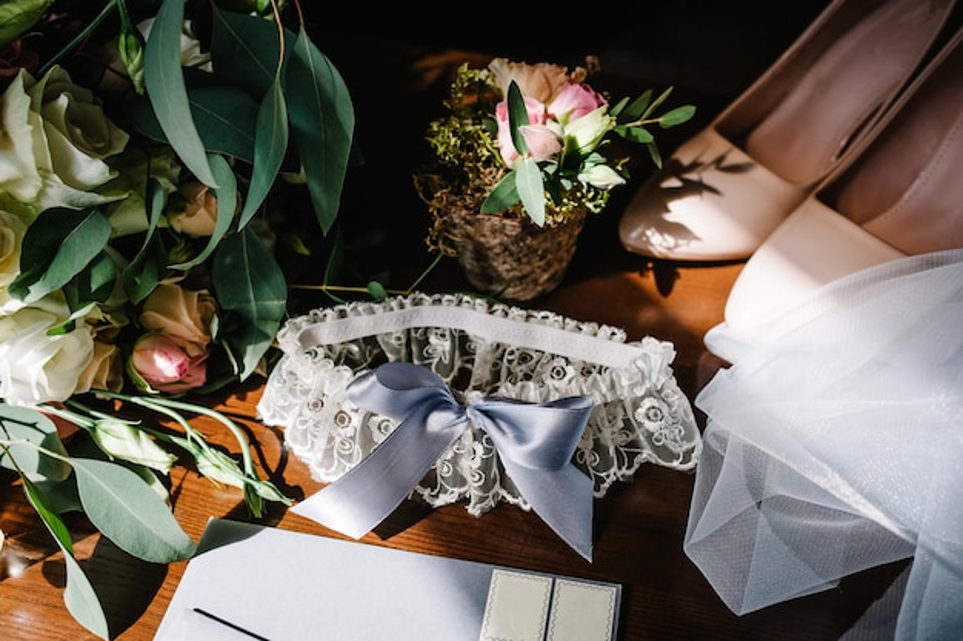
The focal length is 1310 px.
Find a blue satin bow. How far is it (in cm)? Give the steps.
Position in the image: (437, 428)
Edge pixels: (302, 501), (588, 477)
Size in the image = sqrt((588 - 302)^2 + (501 - 477)^2) = 287 px
Physical size: about 11.8 cm
Distance = focal length * physical size / size in the image = 1310 * 11.8 / 287 = 53.9 cm
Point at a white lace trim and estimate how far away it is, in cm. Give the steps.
Position in the image: (485, 371)
Edge pixels: (273, 374), (691, 408)
Size in the image = sqrt((691 - 273)^2 + (408 - 374)^2) = 419 px
Physical size: about 17.9 cm
Distance = focal length * physical size / size in the image = 1310 * 17.9 / 419 = 56.0 cm
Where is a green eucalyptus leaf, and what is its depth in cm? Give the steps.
Position in the image: (320, 125)
Edge pixels: (302, 29), (326, 232)
Size in the image = sqrt((326 - 302)^2 + (232 - 29)^2) = 204 px
Physical size: about 7.6 cm
Distance = focal length * physical size / size in the image = 1310 * 7.6 / 204 = 48.8 cm
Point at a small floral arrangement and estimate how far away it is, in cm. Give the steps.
Position in the image: (533, 142)
Edge pixels: (416, 176), (693, 108)
Size in the image = sqrt((693 - 416)^2 + (176 - 108)^2) = 285 px
Physical size: about 11.6 cm
Distance = focal length * physical size / size in the image = 1310 * 11.6 / 285 = 53.3 cm
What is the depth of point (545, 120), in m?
0.526
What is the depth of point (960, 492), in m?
0.500
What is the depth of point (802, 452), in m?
0.532
